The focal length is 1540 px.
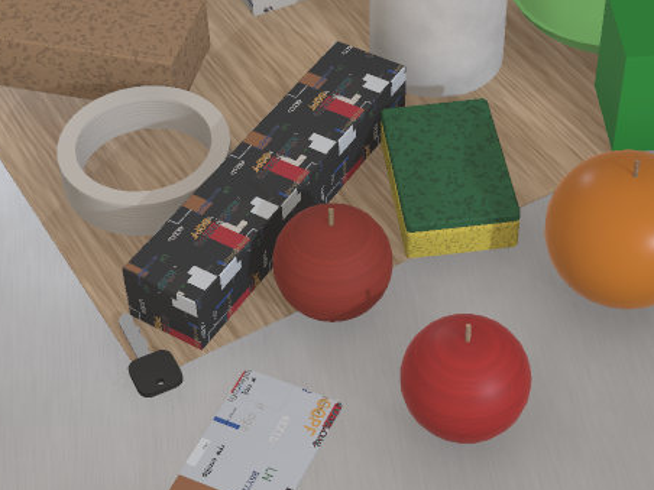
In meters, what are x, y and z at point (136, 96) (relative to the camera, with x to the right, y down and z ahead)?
(-0.109, -0.085, 0.877)

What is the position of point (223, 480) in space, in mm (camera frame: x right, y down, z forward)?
(-49, 111, 725)

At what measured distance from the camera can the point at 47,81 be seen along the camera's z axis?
0.910 meters

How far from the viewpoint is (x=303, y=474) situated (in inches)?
28.61

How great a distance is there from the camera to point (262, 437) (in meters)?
0.742

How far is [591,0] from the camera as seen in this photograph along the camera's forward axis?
956 millimetres

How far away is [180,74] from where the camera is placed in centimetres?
89.2

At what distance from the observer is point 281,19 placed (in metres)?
0.959

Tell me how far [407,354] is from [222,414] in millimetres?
99

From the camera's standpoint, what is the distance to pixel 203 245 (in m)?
0.778

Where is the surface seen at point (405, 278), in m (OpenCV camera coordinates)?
(0.041, 0.017, 0.810)

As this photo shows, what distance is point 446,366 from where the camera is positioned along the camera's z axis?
0.702 m

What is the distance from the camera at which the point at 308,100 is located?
850 millimetres
